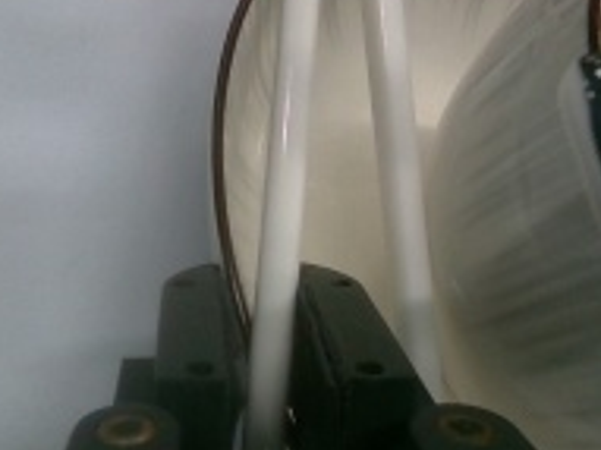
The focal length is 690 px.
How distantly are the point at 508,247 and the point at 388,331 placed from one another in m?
0.023

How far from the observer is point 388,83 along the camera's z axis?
0.349 ft

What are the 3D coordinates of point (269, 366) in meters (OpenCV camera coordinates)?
(-0.004, 0.018, 0.088)

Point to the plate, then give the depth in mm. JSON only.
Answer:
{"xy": [335, 92], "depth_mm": 160}

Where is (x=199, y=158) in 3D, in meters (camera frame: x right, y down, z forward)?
(-0.022, -0.014, 0.144)

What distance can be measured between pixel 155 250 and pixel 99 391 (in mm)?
30

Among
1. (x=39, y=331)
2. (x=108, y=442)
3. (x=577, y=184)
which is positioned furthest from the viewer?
(x=39, y=331)

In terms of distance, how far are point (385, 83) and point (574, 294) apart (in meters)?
0.040

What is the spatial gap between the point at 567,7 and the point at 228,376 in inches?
2.71

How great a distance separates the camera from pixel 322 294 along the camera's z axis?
0.092 metres

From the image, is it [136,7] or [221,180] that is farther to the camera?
[136,7]

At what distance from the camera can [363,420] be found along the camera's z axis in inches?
2.90

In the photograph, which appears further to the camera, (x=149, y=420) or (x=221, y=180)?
(x=221, y=180)

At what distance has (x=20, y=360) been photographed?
0.108 m

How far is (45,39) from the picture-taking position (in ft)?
0.439

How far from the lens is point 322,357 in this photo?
80 mm

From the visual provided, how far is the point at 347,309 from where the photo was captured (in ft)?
0.289

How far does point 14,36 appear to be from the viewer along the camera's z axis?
5.12 inches
